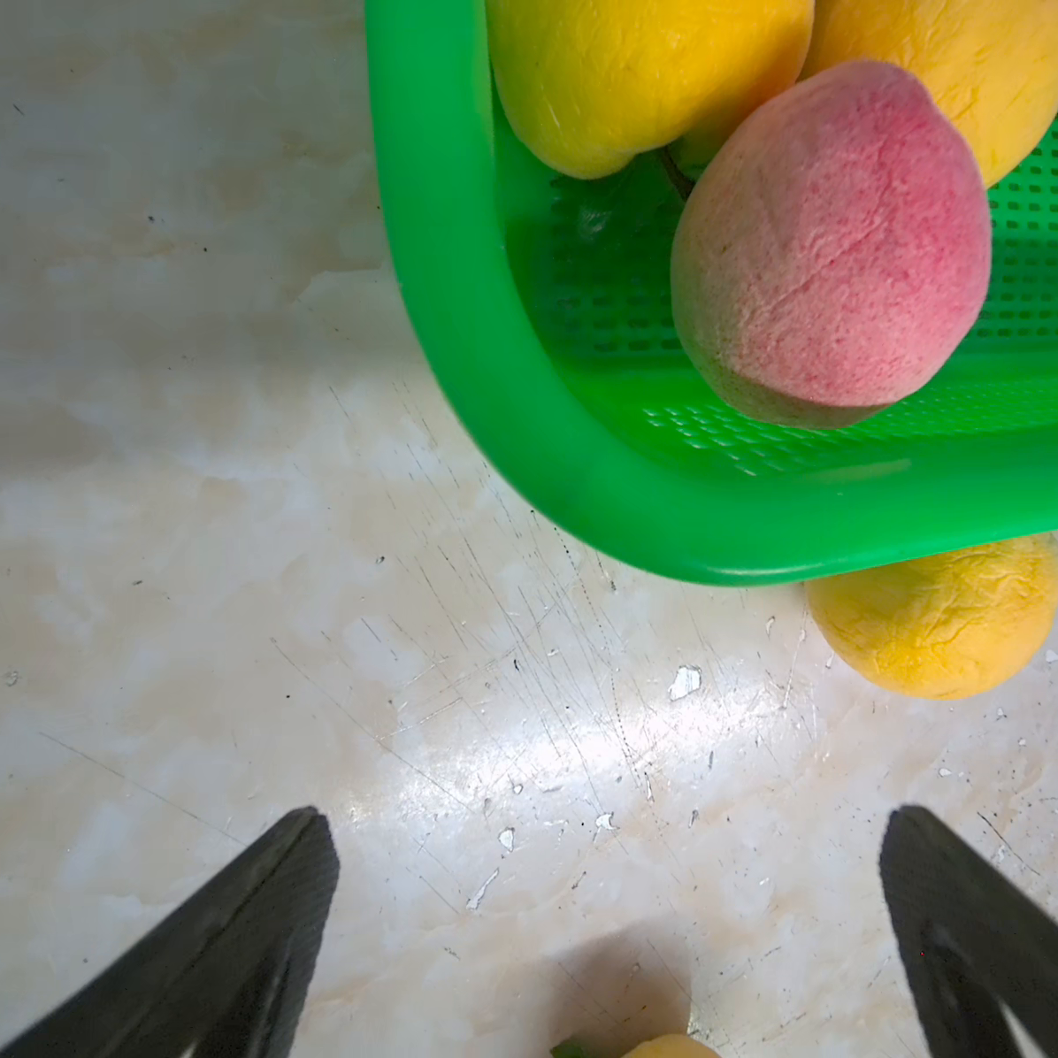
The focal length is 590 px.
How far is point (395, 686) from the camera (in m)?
0.18
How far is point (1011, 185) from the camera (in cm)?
23.4
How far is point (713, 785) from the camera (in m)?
0.23
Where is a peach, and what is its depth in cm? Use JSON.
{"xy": [832, 252], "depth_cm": 11.6}
